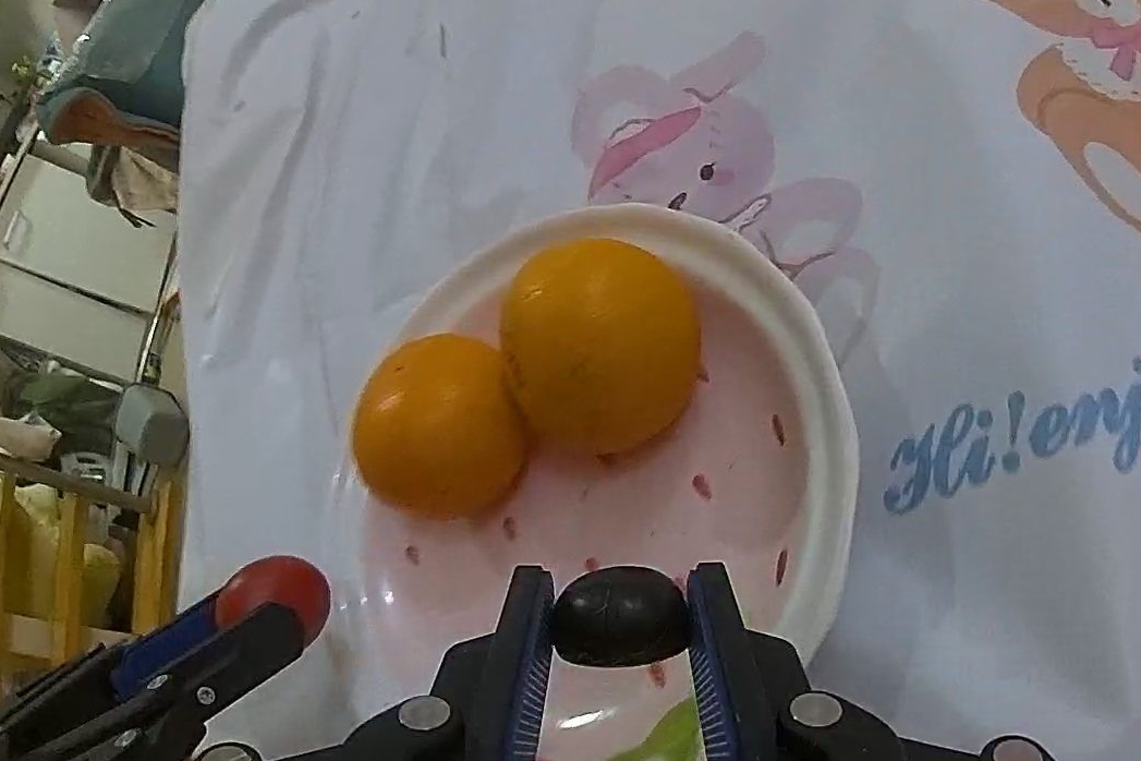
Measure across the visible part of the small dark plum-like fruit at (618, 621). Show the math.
True size: about 1.8 cm
Opposite edges: (611, 567), (625, 667)
Size in pixels = sqrt((625 - 611)^2 + (667 - 567)^2) = 101 px
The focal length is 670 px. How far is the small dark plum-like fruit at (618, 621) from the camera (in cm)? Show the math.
Distance from the camera = focal length * true size / size in pixels = 670 * 1.8 / 101 = 11.9 cm
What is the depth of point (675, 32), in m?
0.24
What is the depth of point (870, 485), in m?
0.16
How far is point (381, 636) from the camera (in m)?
0.23
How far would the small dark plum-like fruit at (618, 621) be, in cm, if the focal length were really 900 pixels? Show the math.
Distance from the camera = focal length * true size / size in pixels = 900 * 1.8 / 101 = 16.0 cm
